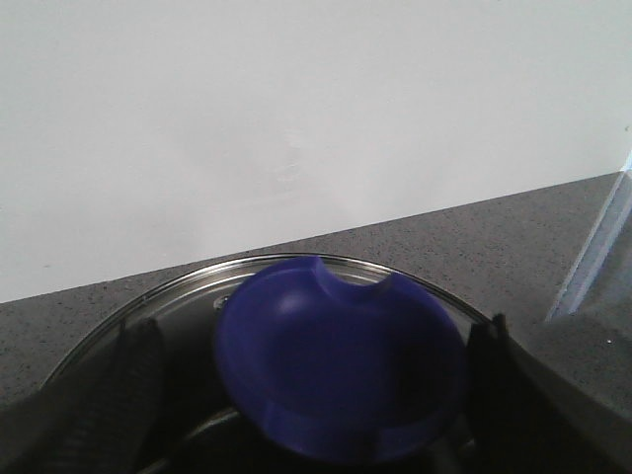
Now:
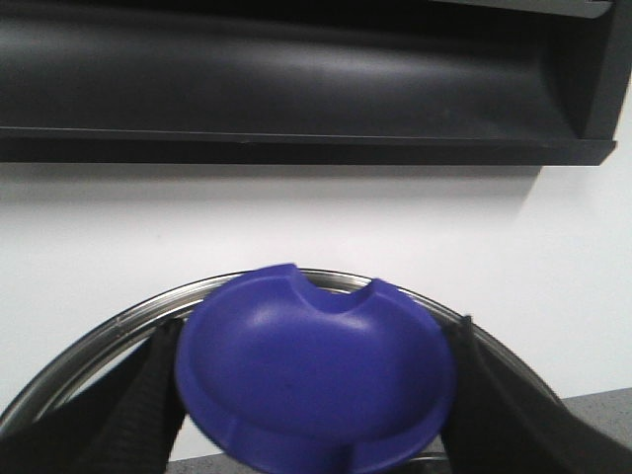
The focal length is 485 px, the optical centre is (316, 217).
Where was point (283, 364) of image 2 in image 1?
moved
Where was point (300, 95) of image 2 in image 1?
out of view
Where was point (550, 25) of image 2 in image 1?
out of view
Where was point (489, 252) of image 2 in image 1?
[380, 17]
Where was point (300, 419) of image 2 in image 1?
moved
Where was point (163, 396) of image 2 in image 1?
on the gripper
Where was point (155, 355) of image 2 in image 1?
on the gripper
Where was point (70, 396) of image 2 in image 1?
on the gripper
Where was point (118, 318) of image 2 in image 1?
moved
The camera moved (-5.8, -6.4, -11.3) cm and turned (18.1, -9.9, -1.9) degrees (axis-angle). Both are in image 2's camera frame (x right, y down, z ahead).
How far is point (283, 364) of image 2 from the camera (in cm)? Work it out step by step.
Same point in image 1: it moved, so can't triangulate
Depth ≈ 10.8 cm
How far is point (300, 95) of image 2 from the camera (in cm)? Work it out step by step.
Same point in image 1: out of view, so can't triangulate
Depth ≈ 35.5 cm
